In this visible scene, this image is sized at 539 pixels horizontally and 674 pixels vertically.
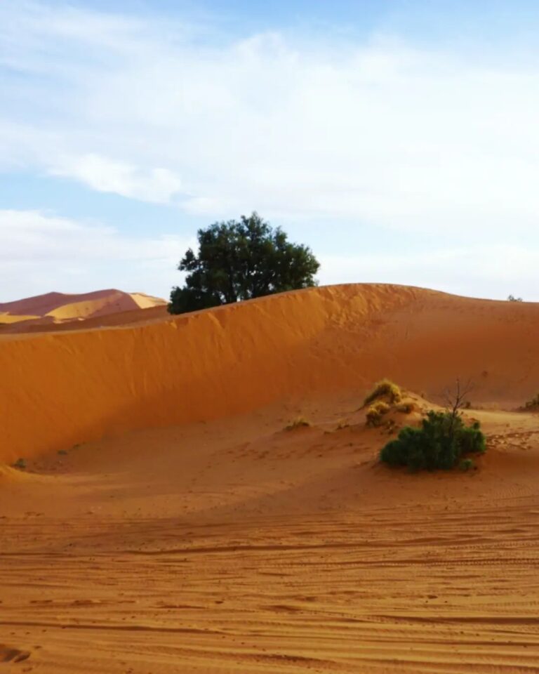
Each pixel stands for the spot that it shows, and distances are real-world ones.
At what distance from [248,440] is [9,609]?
9.37 meters

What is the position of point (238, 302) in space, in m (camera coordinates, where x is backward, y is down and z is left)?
(-22.34, -0.97, 0.89)

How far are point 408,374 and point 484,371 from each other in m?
1.91

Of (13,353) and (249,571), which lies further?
(13,353)

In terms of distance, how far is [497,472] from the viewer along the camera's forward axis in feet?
33.8

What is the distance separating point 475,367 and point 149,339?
8350 mm

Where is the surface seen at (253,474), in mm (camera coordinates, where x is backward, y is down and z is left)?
(-11938, 2093, 250)

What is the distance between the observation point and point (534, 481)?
9.66 m

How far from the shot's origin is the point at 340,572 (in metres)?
6.52

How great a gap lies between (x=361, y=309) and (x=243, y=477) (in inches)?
486

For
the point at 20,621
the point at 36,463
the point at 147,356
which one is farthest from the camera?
the point at 147,356

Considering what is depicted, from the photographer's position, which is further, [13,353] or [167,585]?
[13,353]

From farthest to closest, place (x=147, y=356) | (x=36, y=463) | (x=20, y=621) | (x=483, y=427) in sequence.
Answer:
(x=147, y=356), (x=36, y=463), (x=483, y=427), (x=20, y=621)

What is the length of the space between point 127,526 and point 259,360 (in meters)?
11.1

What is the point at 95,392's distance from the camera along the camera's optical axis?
58.6ft

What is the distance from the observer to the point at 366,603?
18.2 feet

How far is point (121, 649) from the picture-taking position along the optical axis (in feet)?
15.4

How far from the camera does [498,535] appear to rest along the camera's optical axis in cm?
734

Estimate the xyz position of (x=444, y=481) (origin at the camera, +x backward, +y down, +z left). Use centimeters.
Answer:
(-1013, 187, -226)

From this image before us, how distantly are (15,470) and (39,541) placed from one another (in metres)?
4.59

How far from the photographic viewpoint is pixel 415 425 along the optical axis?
12789mm

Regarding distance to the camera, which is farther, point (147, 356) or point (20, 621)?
point (147, 356)

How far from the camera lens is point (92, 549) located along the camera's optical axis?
8.19 meters
